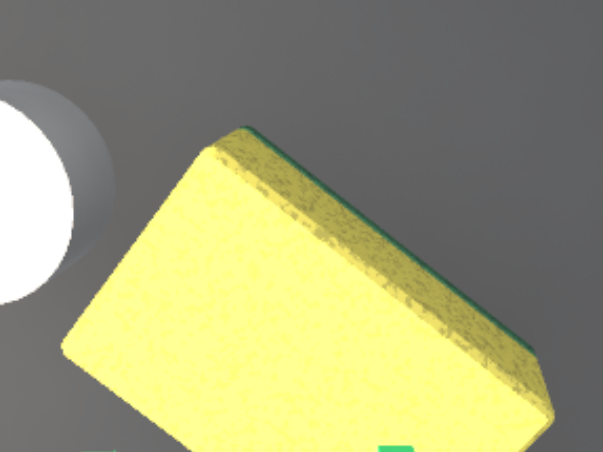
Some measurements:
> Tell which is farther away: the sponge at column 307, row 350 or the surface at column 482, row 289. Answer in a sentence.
The surface at column 482, row 289 is the more distant one.
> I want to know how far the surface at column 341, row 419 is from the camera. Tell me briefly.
Depth: 19.6 centimeters.
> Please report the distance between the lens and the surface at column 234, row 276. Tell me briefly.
Roughly 19.1 centimeters from the viewpoint.
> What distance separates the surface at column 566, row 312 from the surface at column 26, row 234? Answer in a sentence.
The distance is about 14.8 centimeters.
